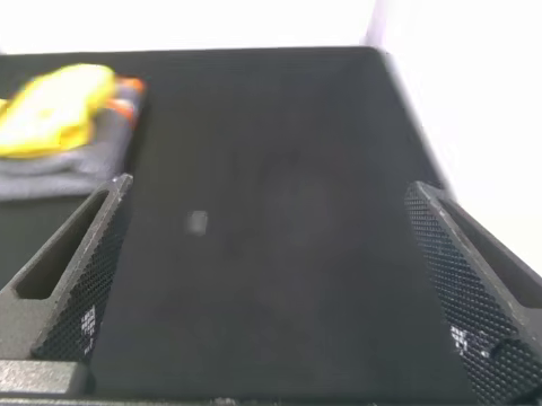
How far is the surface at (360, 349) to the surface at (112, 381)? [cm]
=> 20.6 centimeters.
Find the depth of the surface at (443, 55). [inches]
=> 18.9 inches.
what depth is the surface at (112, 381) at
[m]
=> 0.283 meters.
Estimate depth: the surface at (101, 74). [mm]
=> 476 millimeters.
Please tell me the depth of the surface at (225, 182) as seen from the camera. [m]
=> 0.440 meters.
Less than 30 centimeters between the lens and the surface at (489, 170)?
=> Nope.
